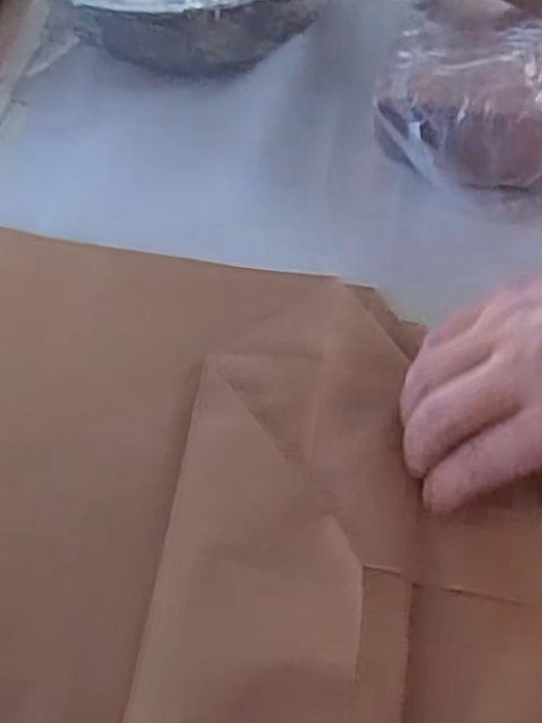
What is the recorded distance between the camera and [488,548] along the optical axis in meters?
0.319

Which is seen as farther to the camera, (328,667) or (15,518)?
(15,518)

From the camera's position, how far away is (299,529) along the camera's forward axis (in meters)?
0.320

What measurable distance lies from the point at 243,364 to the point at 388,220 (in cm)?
11.4

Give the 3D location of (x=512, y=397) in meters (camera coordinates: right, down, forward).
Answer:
(0.086, 0.013, 0.289)

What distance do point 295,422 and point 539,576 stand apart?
0.365 feet

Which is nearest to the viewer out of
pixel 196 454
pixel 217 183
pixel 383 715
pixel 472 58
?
pixel 383 715

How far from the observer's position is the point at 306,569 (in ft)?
1.027

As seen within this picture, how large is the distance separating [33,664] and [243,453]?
111 mm

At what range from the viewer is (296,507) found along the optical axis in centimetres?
32.4

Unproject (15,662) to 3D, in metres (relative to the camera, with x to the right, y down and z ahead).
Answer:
(-0.096, 0.113, 0.314)

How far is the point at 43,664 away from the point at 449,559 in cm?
15.9

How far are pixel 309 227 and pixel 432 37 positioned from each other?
11.3cm

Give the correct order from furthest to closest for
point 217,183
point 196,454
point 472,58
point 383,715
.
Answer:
point 217,183, point 472,58, point 196,454, point 383,715

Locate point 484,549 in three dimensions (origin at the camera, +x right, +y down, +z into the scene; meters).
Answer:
(0.082, 0.072, 0.319)

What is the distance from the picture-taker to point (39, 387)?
0.371 meters

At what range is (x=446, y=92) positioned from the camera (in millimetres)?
368

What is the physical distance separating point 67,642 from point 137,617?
0.027m

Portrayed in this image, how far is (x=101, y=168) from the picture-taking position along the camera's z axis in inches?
17.38

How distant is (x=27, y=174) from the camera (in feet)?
1.458

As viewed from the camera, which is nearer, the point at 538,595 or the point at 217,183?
the point at 538,595

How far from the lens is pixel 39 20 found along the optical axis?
19.28 inches
